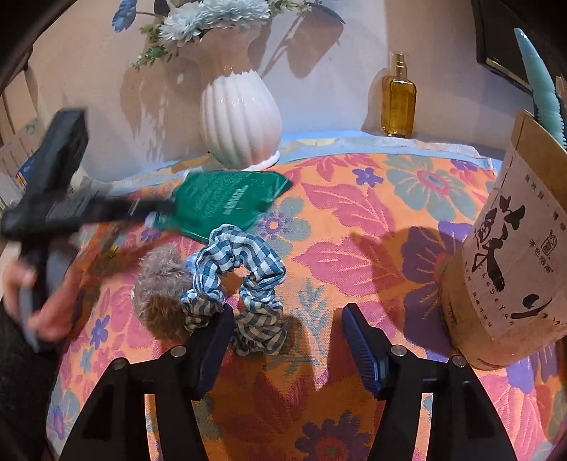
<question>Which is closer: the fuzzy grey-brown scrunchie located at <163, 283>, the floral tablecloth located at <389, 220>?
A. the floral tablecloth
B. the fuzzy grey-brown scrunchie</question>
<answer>B</answer>
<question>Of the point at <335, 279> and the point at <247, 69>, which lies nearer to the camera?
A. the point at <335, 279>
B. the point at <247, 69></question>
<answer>A</answer>
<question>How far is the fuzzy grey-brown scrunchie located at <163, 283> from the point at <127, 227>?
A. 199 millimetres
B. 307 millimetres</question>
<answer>A</answer>
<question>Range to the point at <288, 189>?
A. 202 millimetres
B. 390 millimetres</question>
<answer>A</answer>
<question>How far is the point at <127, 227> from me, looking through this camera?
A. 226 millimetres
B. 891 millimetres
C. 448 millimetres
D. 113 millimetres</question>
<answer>A</answer>
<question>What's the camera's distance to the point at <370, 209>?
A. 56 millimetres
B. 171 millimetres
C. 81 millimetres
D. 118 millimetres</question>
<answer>B</answer>
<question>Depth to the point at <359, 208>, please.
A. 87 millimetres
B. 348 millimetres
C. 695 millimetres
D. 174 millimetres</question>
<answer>D</answer>
